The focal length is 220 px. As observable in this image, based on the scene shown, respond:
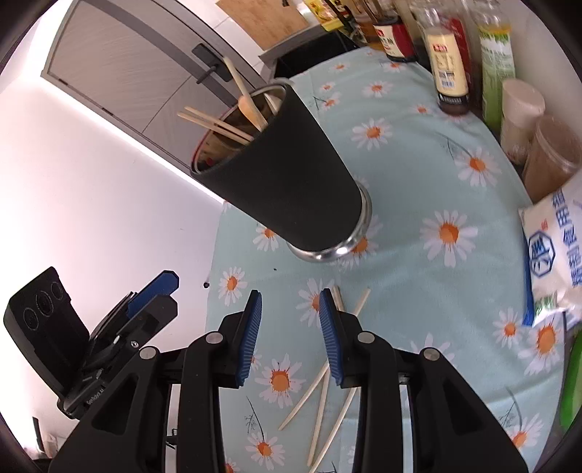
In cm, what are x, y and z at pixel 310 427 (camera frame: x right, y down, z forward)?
(2.4, 19.9, 17.6)

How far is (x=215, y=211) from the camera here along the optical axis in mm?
1817

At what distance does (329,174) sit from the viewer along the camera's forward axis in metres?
0.178

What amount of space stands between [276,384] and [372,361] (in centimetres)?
20.4

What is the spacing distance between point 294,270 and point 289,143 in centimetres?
16.6

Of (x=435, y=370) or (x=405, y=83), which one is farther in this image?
(x=405, y=83)

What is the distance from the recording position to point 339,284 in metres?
0.231

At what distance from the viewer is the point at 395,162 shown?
0.244 m

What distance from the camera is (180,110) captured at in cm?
106.0

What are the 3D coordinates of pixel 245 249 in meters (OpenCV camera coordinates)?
(-0.066, 0.012, 0.338)

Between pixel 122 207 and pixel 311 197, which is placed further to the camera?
pixel 122 207

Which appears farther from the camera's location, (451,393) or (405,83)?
(405,83)

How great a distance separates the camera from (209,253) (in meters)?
1.687

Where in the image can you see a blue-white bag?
[557,247]

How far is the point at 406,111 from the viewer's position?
0.858ft

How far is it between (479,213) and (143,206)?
1605 millimetres

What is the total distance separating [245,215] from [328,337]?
305mm

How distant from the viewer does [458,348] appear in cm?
13.6
